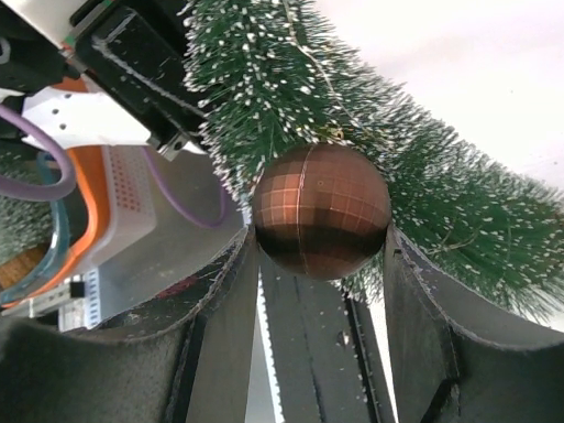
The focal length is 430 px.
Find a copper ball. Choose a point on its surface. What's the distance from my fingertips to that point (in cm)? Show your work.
Where the fingertips would meet: at (324, 237), depth ≈ 14.9 cm
Copper ball: at (321, 202), depth ≈ 13.1 cm
Forward = object depth − fingertip depth = 13.1 − 14.9 = -1.8 cm
Right of the fingertips ≈ 0.0 cm
Down from the fingertips ≈ -1.3 cm
Total distance = √(forward² + right² + down²) = √((-1.8)² + 0.0² + (-1.3)²) = 2.2 cm
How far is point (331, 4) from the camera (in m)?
0.585
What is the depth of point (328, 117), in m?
0.165
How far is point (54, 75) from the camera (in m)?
0.282
